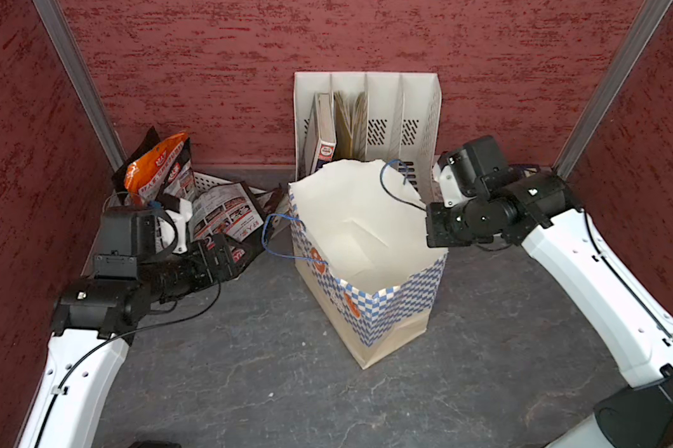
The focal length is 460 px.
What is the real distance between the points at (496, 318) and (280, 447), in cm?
50.4
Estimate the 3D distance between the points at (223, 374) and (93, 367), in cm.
47.2
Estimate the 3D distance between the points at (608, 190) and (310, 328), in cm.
77.4
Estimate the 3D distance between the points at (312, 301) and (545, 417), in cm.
48.7
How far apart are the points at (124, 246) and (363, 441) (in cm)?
55.1
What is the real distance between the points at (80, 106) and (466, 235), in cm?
91.8
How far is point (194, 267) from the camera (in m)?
0.633
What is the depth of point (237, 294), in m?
0.991
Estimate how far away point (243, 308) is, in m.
0.978
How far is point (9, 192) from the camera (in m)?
0.822
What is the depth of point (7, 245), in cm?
81.8
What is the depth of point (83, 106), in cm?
108.0
